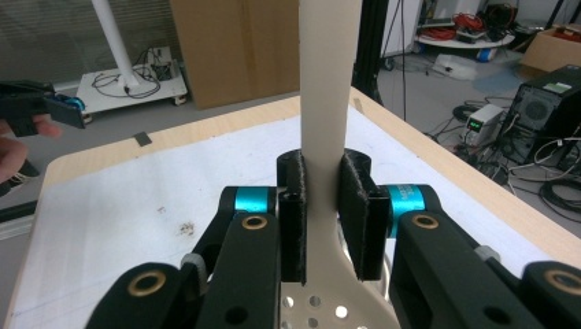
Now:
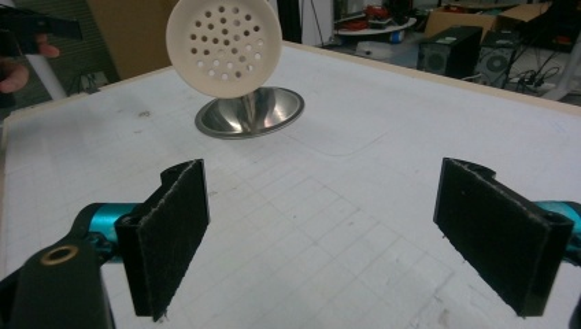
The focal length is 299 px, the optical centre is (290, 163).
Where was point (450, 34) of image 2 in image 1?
[563, 80]
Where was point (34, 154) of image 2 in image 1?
[53, 273]
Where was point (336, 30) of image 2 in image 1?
[417, 37]
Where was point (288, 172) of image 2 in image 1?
out of view
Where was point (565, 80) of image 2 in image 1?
out of view
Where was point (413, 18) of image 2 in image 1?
[511, 36]
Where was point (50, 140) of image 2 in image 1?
[75, 246]
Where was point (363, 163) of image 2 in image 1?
out of view
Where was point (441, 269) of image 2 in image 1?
out of view
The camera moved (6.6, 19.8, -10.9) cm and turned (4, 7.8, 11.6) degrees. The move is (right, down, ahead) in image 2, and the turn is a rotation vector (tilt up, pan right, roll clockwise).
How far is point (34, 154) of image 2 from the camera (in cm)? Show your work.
Same point in image 1: (53, 273)
Lens distortion: small
Without the rotation = (53, 273) rotated by (-4, -7.8, -11.6) degrees = (3, 372)
Parallax in y = 372 − 154 = 218 px
Pixels from centre = 372 − 163 = 209 px
Depth = (focal length × move down − pixels from centre × move ahead) / parallax = (299 × 19.8 − 209 × (-10.9)) / 218 = (5920.2 − (-2278.1)) / 218 = 8198.3 / 218 = 37.6 cm
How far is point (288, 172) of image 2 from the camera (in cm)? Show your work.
Same point in image 1: out of view, so can't triangulate
Depth ≈ 28.4 cm
